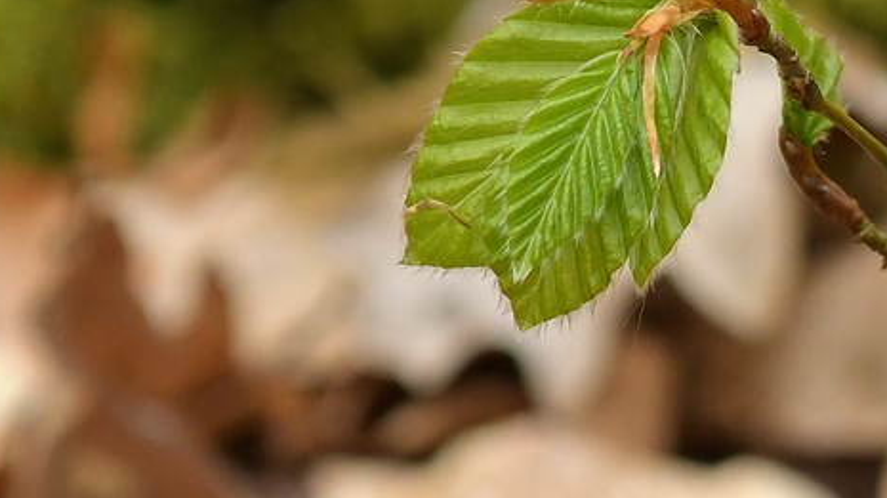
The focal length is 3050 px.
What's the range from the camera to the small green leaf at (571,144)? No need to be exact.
25 cm
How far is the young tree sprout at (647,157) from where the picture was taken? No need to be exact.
26 cm
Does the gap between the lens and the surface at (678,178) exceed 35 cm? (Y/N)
N
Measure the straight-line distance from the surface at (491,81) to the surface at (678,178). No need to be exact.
2 cm
